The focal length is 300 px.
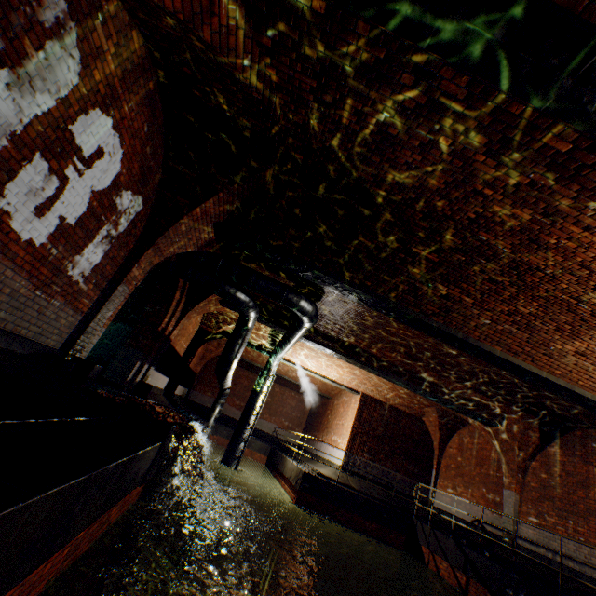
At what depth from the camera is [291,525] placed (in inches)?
451

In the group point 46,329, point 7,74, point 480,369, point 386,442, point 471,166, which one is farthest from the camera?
point 386,442

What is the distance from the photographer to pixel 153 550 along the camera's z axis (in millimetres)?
11406

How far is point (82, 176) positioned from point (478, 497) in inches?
668

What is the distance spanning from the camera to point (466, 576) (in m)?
9.30

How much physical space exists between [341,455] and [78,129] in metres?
16.0

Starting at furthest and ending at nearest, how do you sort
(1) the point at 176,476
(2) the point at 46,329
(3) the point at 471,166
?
(1) the point at 176,476 → (2) the point at 46,329 → (3) the point at 471,166

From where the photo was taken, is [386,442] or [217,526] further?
[217,526]

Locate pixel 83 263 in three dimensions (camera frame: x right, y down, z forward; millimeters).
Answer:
(-3483, -567, 4836)

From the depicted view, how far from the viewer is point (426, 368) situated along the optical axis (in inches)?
416

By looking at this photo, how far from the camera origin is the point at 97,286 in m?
5.47

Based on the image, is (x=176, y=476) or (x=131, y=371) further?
(x=176, y=476)

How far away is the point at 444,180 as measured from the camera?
13.9ft

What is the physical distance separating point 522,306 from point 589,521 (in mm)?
8286

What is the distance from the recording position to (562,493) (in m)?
9.85

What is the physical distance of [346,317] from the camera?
9.48 metres

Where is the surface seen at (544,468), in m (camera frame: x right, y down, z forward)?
(8.83, 6.12, 10.68)

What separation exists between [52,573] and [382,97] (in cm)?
608

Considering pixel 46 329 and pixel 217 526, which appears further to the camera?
pixel 217 526

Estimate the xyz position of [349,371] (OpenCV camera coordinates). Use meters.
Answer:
(2.55, 3.61, 14.73)

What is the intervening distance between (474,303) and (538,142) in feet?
12.1

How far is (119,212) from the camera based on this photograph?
16.9ft

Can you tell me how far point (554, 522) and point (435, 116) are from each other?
1315 centimetres
